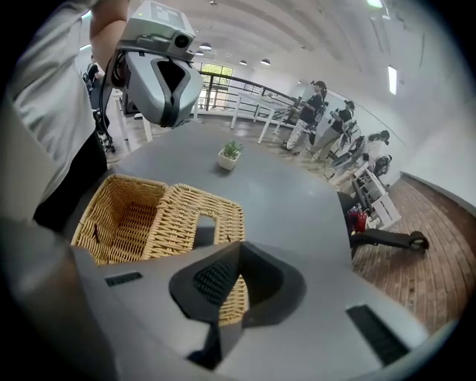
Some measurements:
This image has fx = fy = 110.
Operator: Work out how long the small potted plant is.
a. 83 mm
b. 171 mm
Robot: a
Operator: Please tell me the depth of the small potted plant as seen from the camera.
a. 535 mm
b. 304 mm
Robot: b
